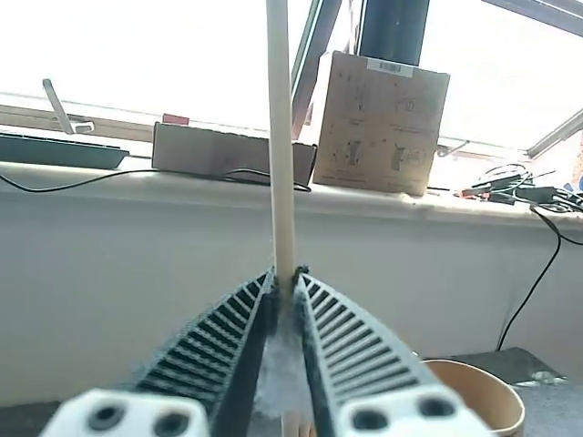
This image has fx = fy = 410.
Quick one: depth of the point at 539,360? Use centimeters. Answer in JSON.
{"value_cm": 72.4}
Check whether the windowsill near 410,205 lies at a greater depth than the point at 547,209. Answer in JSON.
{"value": false}
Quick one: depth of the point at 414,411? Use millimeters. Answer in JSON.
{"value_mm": 74}
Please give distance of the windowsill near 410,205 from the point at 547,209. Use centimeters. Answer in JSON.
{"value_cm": 29.8}
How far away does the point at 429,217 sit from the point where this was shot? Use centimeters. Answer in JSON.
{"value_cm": 59.5}
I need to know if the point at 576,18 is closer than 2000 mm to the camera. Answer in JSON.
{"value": true}
